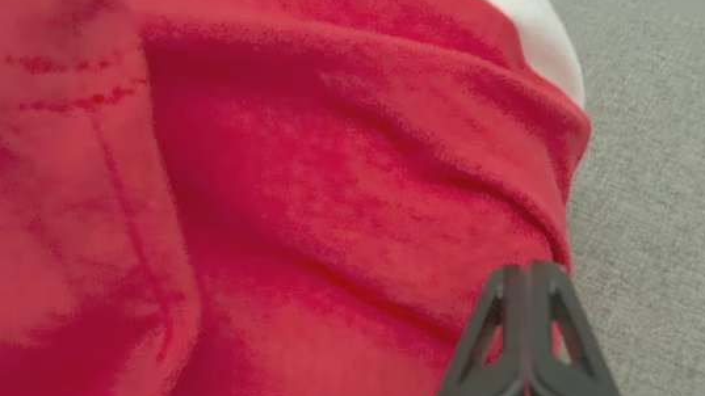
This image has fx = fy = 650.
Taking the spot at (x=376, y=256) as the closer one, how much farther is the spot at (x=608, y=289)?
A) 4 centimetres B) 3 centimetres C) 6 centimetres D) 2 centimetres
A

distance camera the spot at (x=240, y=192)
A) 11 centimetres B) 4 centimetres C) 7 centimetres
A

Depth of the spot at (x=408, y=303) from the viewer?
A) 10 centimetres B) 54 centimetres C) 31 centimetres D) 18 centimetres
A

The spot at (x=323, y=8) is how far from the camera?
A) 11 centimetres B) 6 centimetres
A

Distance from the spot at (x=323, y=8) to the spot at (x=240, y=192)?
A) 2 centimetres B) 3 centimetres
B

